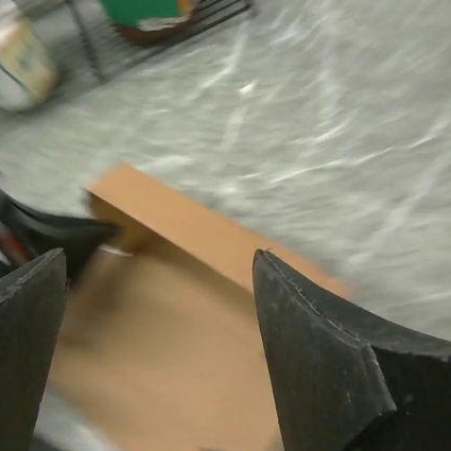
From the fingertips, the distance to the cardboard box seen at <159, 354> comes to 26 centimetres.
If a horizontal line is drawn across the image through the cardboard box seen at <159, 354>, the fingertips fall above it.
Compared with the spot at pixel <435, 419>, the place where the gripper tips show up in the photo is higher.
